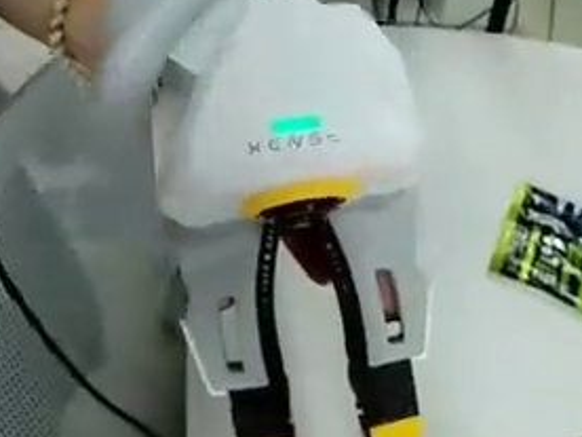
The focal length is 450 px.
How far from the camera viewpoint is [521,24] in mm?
2047

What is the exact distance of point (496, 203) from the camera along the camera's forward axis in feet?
1.202

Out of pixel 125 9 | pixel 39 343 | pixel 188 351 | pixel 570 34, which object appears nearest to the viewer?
pixel 125 9

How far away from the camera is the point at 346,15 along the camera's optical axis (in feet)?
0.349

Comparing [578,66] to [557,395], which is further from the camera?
[578,66]

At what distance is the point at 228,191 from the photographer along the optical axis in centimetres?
9.6

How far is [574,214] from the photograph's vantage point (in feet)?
1.152

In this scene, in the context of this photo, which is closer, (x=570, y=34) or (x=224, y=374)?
(x=224, y=374)

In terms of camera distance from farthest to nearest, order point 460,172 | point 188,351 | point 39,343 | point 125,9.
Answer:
point 460,172
point 188,351
point 39,343
point 125,9

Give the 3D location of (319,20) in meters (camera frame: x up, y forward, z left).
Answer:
(0.048, 0.099, -0.005)

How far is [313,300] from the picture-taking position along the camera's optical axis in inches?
12.60

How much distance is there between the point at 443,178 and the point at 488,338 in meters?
0.157

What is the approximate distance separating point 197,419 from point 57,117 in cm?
22.9

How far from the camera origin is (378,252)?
0.513ft

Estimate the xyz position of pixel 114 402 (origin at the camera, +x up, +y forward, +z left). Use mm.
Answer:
(-125, 288, 132)

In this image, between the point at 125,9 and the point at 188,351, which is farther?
the point at 188,351

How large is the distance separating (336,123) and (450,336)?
249 millimetres

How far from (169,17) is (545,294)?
327 millimetres

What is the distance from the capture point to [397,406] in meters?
0.152

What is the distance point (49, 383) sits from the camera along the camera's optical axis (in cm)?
25.7

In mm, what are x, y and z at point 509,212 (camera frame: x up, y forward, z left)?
(11, 358, -187)

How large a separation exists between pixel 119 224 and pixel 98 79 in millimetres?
253

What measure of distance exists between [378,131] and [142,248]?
28.7cm
